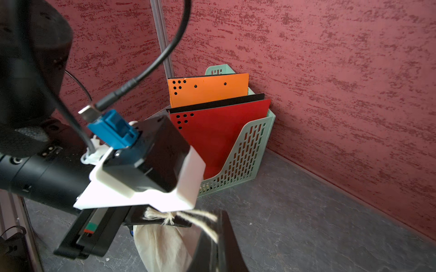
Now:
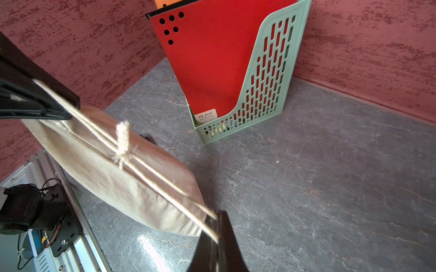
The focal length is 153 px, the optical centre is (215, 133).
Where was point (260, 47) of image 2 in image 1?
[242, 137]
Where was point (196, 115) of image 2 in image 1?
hidden
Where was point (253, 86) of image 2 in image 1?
[235, 159]
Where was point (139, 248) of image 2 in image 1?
out of view
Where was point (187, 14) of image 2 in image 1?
[196, 115]
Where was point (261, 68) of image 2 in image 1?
[242, 149]
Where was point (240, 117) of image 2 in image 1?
[222, 180]
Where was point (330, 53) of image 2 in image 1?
[290, 137]
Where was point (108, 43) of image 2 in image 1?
hidden
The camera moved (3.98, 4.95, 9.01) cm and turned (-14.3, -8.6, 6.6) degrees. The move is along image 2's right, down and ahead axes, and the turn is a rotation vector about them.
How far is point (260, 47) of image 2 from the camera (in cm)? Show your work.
In image 1: (242, 137)
Lens distortion: small, but non-square pixels can throw off triangulation
Depth ≈ 27.4 cm
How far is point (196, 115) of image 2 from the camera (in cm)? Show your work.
In image 1: hidden, so can't triangulate
Depth ≈ 40.4 cm
